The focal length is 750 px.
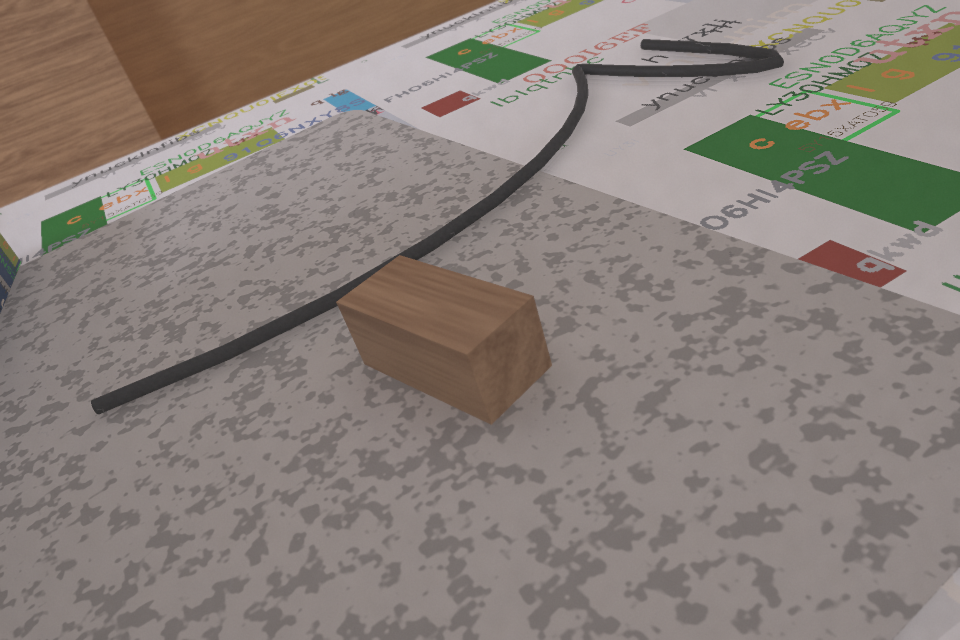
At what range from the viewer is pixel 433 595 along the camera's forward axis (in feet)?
0.502

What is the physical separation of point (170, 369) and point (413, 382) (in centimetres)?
8.7

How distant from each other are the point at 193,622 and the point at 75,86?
93.31 inches

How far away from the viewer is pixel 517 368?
0.190 meters

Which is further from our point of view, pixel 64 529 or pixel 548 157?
pixel 548 157

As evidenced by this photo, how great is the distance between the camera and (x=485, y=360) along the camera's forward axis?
0.592 ft

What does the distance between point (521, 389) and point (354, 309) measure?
50mm

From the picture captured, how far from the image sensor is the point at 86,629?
17.0 centimetres

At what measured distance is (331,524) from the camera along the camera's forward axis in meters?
0.176

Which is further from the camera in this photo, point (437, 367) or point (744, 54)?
point (744, 54)

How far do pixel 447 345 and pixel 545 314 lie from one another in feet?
0.159

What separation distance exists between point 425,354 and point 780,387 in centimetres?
8.5

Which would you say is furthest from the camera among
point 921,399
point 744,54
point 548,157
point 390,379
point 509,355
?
point 744,54

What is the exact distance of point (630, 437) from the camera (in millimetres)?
173

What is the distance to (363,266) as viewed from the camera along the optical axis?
27.2 centimetres

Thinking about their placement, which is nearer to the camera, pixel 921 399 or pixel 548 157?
pixel 921 399

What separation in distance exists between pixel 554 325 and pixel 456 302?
35 millimetres

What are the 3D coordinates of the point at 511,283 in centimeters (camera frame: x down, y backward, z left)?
(-1.2, -23.8, -1.0)

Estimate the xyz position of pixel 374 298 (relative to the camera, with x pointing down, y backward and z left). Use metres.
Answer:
(-0.006, -0.206, 0.029)

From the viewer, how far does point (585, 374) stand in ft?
0.638

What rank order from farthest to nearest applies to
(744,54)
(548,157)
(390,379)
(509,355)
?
(744,54) > (548,157) > (390,379) > (509,355)

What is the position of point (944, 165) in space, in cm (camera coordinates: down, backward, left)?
(-4.7, -22.9, -14.1)

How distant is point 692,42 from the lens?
13.86 inches
